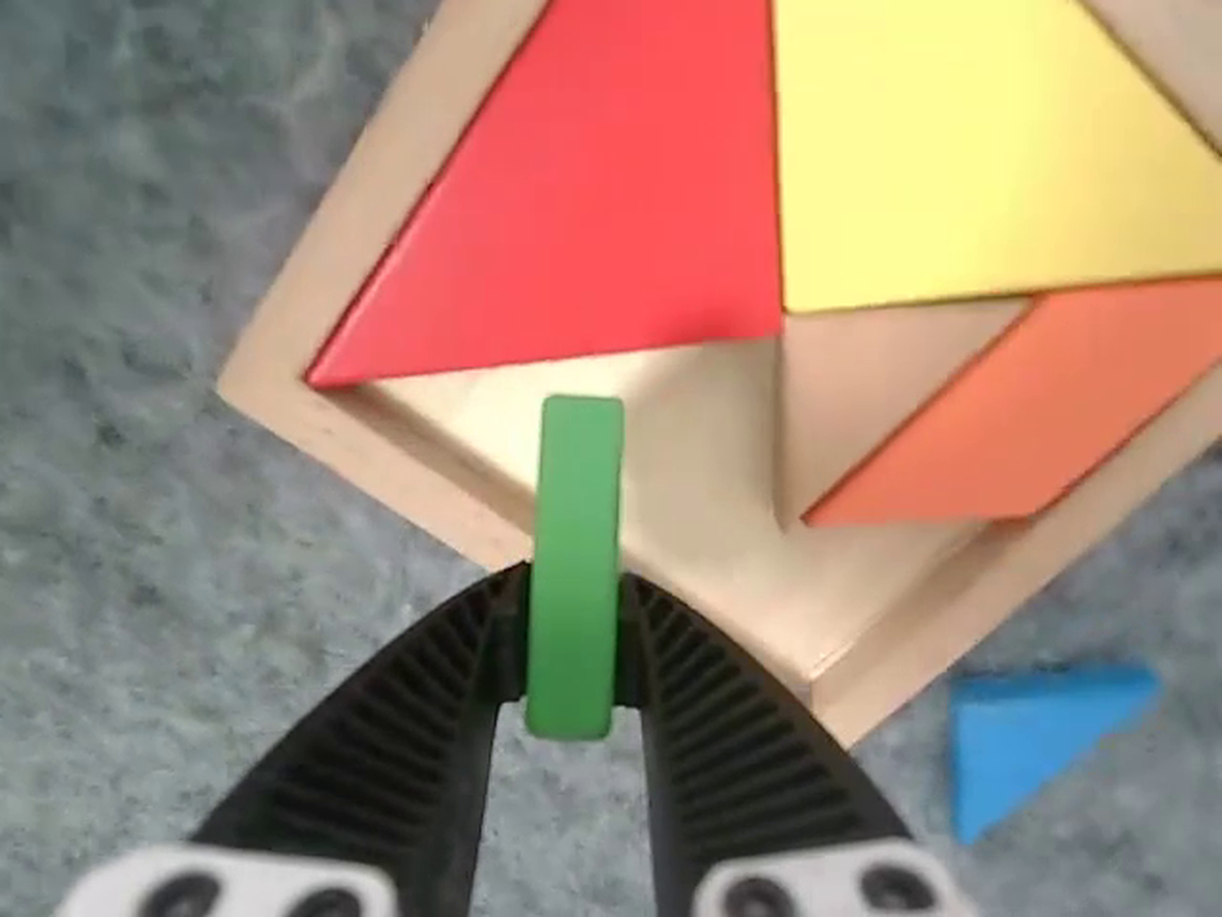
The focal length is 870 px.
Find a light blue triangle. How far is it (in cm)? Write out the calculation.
Position in the image: (1033, 734)
Edges: (994, 674), (1064, 767)
Size in pixels = sqrt((1064 - 994)**2 + (767 - 674)**2) = 116 px
Actual size ~ 2.3 cm
Distance from the camera = focal length * actual size / size in pixels = 870 * 2.3 / 116 = 17.2 cm
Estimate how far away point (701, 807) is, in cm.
8.5
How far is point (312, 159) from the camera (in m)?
0.13
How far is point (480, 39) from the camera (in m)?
0.12
